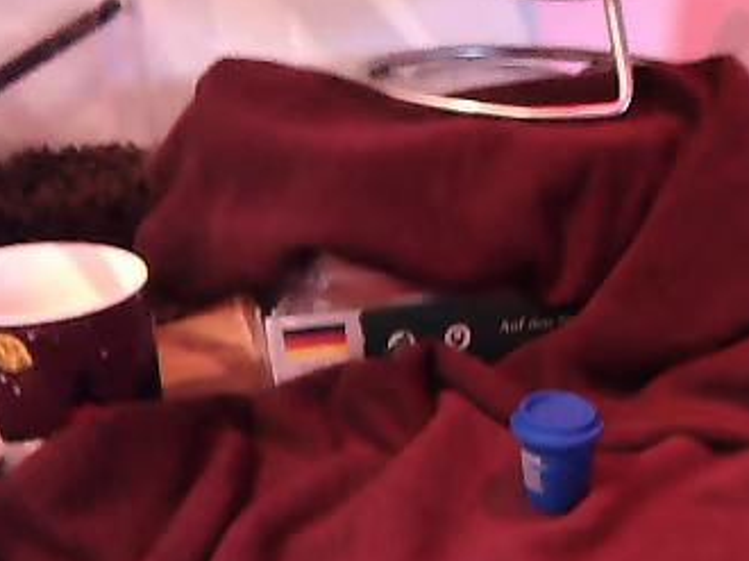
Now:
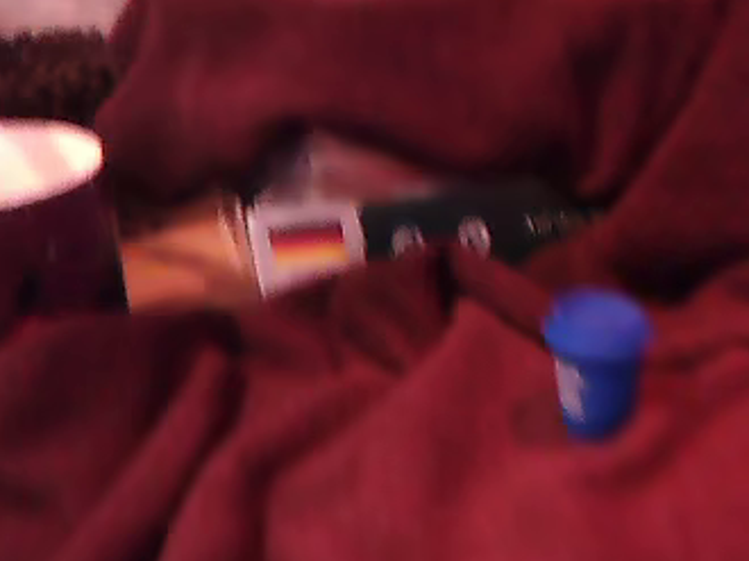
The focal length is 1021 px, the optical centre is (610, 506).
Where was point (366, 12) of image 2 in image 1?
[371, 157]
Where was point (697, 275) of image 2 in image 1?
[648, 371]
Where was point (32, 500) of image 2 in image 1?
[84, 559]
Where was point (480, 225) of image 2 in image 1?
[463, 329]
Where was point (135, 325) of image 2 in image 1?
[169, 411]
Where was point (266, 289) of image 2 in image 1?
[278, 377]
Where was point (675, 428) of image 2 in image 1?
[620, 504]
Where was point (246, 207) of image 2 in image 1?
[264, 313]
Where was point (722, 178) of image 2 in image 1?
[669, 292]
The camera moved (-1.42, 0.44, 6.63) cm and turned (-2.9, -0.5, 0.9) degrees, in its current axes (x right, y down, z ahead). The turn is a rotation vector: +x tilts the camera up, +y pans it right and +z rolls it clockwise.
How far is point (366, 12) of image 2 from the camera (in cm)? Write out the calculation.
In image 1: (371, 157)
Lens distortion: small
With the camera's turn undone = (371, 157) rotated by (2.9, 0.5, -0.9) degrees = (370, 103)
Shift in y = 103 - 12 = 91 px
Pixels from centre = 103 - 506 = -403 px
Depth = (focal length * move down - pixels from centre * move ahead) / shift = (1021 * 0.44 - (-403) * 6.63) / 91 = (449.24 - (-2671.89)) / 91 = 3121.13 / 91 = 34.3 cm
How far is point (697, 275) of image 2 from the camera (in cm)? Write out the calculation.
In image 1: (648, 371)
Lens distortion: small
With the camera's turn undone = (648, 371) rotated by (2.9, 0.5, -0.9) degrees = (655, 317)
Shift in x = 655 - 697 = -42 px
Pixels from centre = 655 - 610 = 45 px
Depth = (focal length * move right - pixels from centre * move ahead) / shift = (1021 * (-1.42) - 45 * 6.63) / (-42) = (-1449.82 - 298.35) / (-42) = -1748.17 / (-42) = 41.6 cm
